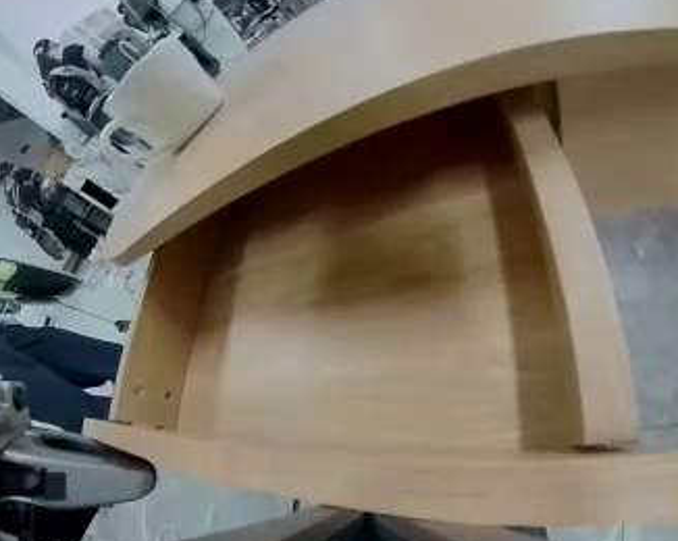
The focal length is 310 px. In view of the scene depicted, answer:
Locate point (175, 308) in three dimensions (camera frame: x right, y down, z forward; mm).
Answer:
(-177, 36, 322)

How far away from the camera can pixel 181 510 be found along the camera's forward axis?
68.4cm

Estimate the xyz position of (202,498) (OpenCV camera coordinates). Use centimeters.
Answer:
(-37.9, 58.1, 66.4)

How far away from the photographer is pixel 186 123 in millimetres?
313

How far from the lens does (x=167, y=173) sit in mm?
298

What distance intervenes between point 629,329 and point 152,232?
0.637 metres

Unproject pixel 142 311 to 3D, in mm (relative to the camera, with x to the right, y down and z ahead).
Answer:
(-201, 34, 296)

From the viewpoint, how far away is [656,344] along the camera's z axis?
1.137 ft

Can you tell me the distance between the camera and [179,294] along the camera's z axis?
1.087 ft

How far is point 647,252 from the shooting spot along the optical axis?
1.391ft

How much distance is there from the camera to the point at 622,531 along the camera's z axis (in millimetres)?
235

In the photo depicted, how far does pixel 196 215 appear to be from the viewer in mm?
210

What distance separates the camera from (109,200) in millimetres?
3538

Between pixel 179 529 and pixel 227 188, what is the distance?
0.972m

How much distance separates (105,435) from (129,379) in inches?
2.72
